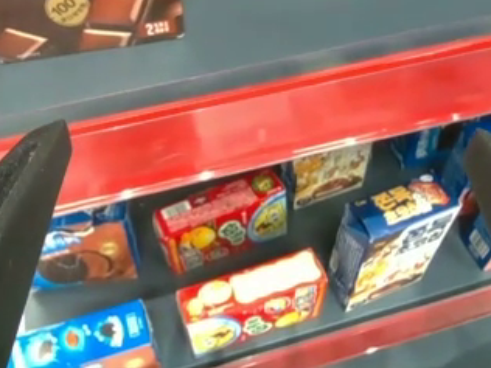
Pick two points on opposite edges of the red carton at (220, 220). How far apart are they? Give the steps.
Actual size ~ 15.8 cm
Opposite edges: (161, 243), (285, 196)
Size in the image = sqrt((285 - 161)**2 + (243 - 196)**2) = 133 px
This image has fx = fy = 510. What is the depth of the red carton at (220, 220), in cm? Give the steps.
Distance = focal length * actual size / size in the image = 510 * 15.8 / 133 = 60.6 cm
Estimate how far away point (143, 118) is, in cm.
24.2
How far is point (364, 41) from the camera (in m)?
0.267
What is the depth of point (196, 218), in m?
0.589
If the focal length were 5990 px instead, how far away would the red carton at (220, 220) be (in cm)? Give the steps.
Distance = focal length * actual size / size in the image = 5990 * 15.8 / 133 = 711.6 cm
